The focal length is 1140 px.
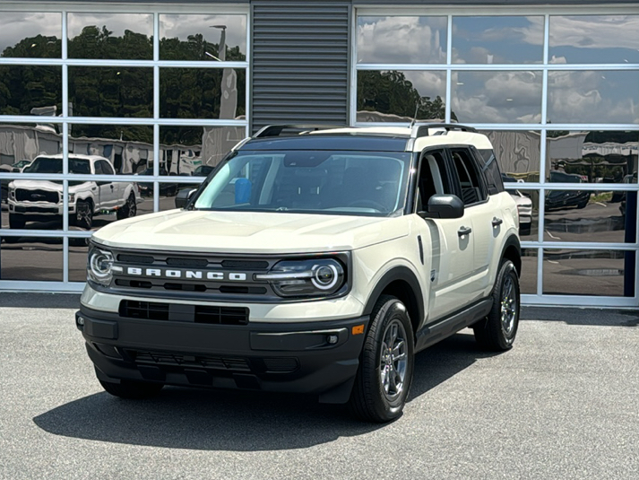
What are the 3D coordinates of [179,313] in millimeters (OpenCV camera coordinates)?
(-822, 433, 6744)

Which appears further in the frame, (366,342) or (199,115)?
(199,115)

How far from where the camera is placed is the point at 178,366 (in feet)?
22.4

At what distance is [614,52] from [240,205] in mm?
6434

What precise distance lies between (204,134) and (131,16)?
164 cm

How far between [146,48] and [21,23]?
1550mm

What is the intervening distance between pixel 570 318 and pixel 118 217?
17.5 ft

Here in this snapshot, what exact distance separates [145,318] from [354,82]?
268 inches

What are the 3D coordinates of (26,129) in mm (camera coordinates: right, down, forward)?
(-3462, -1302, 13601)

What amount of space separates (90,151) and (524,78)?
513cm

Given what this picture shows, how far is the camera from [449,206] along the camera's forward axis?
7.71m

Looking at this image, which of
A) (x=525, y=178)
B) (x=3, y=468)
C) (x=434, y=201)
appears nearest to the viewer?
(x=3, y=468)

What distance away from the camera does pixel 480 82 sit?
1301 cm

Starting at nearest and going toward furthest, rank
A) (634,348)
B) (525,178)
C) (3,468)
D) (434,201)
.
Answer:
(3,468), (434,201), (634,348), (525,178)

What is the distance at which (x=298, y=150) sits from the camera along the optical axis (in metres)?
8.38

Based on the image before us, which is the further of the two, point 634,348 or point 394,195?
point 634,348

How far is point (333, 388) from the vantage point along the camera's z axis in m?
6.87

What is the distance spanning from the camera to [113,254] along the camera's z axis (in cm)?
706

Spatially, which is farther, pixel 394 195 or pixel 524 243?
pixel 524 243

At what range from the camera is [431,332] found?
7.96 metres

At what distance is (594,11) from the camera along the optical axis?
42.1 ft

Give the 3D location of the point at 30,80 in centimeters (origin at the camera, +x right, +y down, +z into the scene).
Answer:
(-341, -188, 1359)

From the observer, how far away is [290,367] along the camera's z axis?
6634 millimetres
